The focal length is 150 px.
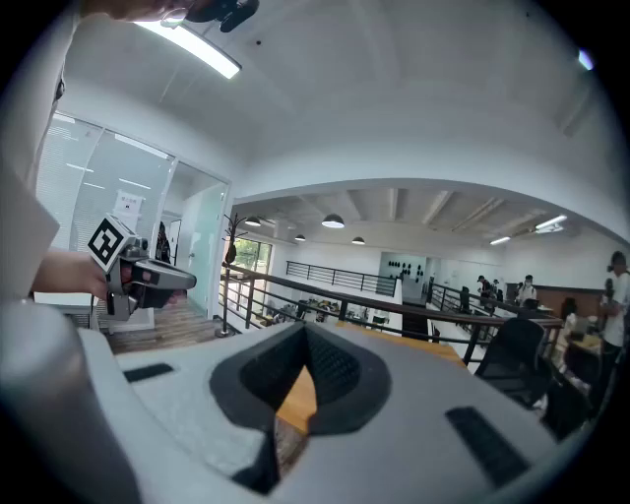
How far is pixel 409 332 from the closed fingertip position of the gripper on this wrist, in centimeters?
146.4

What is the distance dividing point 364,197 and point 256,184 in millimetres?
3752

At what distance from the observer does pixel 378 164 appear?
1.31 m

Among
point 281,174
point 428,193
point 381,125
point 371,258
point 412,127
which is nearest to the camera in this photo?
point 412,127

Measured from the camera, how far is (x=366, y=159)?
1376 millimetres

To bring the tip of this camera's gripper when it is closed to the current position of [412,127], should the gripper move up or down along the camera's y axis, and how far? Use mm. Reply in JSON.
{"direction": "up", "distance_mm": 1427}

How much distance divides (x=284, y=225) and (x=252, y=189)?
11.967ft

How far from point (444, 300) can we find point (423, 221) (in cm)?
323.6

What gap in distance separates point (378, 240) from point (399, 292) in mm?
2572

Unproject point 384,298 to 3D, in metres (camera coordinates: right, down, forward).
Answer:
(3.383, 2.178, 6.121)

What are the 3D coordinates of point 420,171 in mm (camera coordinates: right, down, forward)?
(1047, -743, 1107)

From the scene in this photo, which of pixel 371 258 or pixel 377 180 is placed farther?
pixel 371 258

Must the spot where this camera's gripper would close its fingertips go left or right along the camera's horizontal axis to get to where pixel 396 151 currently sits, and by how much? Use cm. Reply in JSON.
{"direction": "right", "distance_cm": 90.4}

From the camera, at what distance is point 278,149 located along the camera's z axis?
6.719 ft

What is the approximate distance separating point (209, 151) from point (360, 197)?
4411 millimetres

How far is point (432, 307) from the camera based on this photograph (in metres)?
4.59

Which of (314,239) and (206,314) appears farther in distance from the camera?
(314,239)

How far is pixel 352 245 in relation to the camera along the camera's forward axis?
22.751 feet

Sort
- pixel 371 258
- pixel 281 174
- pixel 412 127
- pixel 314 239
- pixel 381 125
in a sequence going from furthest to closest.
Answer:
pixel 314 239 → pixel 371 258 → pixel 281 174 → pixel 381 125 → pixel 412 127

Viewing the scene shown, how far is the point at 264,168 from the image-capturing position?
2112 mm

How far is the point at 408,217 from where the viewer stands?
5478 millimetres

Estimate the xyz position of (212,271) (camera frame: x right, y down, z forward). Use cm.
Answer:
(-153.2, 32.4, 208.7)

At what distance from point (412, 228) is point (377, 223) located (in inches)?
64.74

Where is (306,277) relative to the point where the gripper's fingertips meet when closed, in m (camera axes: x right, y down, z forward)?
(-0.145, 1.338, 7.590)

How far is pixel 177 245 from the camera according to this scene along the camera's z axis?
2628 mm

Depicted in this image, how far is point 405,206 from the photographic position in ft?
15.45

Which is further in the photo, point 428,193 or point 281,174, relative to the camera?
point 428,193
